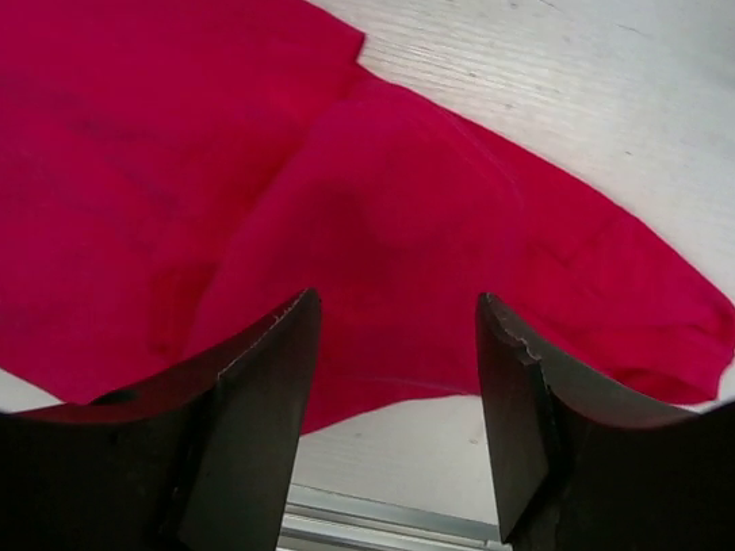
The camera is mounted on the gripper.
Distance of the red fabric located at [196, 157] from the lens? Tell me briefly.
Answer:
0.253 meters, roughly.
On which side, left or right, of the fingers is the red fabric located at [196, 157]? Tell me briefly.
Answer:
Left, as far as I can tell.
